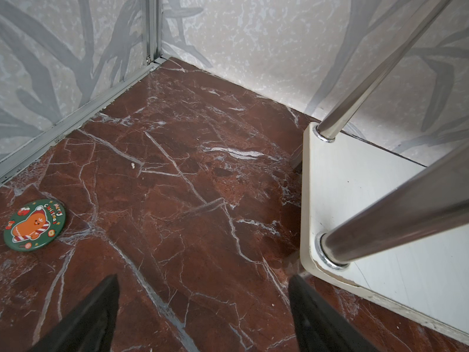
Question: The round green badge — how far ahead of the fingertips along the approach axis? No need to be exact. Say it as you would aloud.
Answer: Nine centimetres

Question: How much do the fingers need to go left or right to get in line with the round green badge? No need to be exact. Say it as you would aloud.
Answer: Sixteen centimetres to the left

